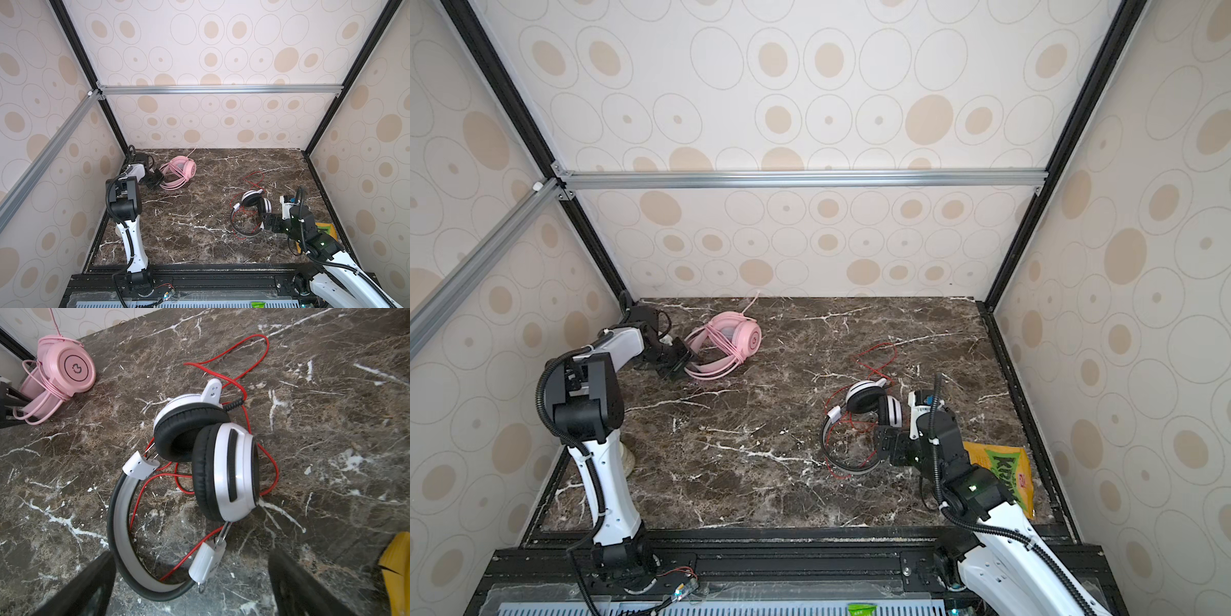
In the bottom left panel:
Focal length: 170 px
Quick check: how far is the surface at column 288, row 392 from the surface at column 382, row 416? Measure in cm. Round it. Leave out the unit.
11

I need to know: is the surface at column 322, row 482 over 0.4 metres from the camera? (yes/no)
No.

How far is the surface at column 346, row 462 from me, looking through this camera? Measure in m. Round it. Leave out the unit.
0.22

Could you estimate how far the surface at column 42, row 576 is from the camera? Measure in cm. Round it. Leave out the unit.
27

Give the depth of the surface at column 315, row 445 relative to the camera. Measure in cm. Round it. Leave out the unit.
23

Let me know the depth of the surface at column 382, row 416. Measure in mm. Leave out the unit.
226

